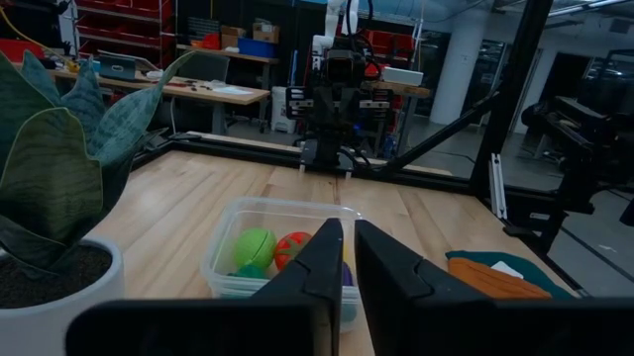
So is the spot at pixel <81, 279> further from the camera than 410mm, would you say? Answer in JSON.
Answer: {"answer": false}
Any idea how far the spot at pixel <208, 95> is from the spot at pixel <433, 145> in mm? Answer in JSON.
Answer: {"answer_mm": 2030}
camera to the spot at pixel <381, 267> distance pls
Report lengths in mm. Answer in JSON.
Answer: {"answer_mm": 74}
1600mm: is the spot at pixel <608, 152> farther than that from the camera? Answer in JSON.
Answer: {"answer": false}
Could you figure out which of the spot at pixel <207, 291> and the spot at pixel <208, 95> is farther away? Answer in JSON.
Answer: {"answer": "spot at pixel <208, 95>"}
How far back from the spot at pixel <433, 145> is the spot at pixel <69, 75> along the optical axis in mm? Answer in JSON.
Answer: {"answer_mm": 1723}
